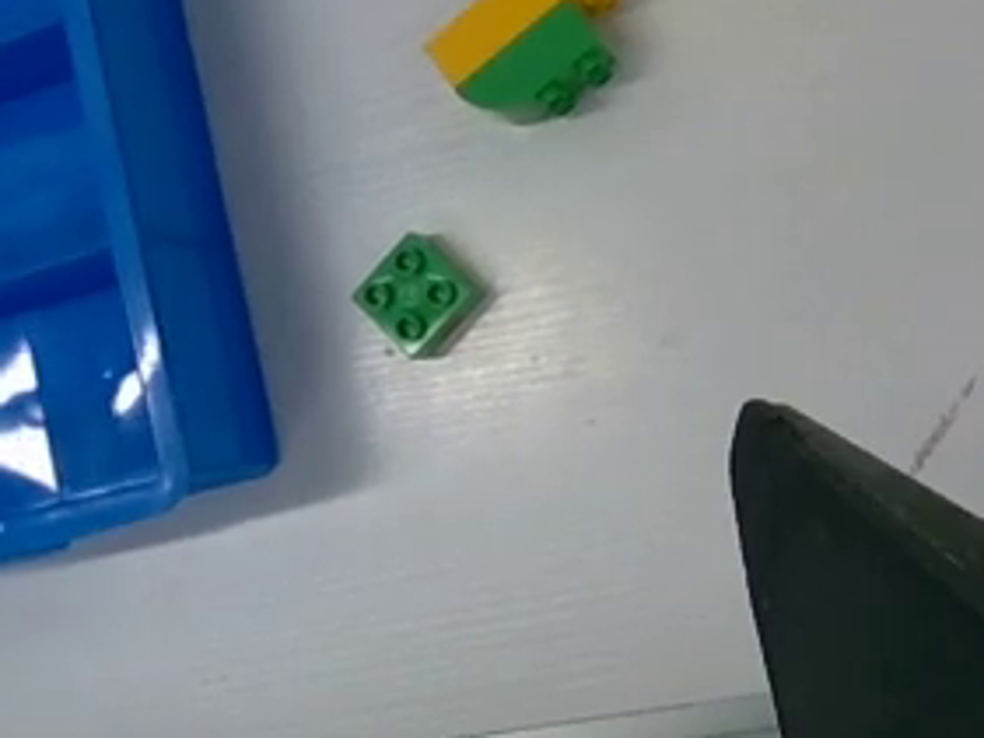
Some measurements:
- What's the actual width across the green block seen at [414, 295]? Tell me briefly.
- The green block seen at [414, 295]: about 0.036 m.
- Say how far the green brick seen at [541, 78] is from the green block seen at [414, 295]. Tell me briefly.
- Somewhere around 0.086 m.
